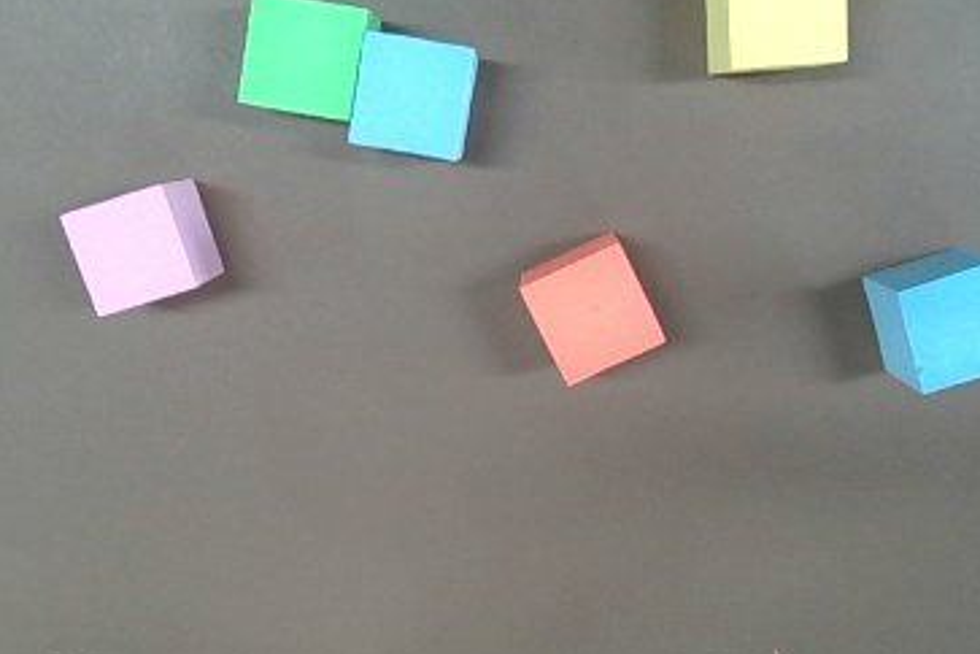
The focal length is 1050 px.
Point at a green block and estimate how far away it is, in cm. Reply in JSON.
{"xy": [303, 41], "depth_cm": 55.2}
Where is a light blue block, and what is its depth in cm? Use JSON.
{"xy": [946, 322], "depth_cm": 56.8}
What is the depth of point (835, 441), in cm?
64.4
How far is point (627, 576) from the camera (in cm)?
66.6
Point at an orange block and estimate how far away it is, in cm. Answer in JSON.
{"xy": [587, 298], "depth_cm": 57.2}
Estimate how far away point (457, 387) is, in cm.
64.7
